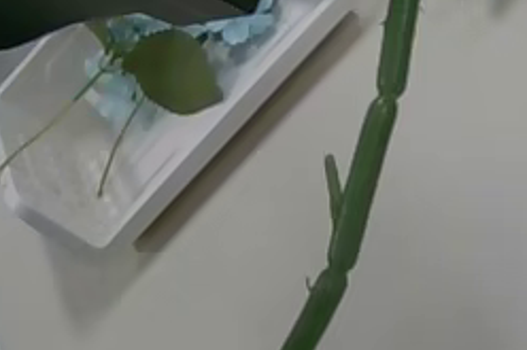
Before the grasp: does the big leaf seen at (173,71) fit within a 3.8 centimetres grip aperture? Answer yes or no. -> No
What's the depth to the big leaf seen at (173,71)? -> Roughly 83.3 centimetres.
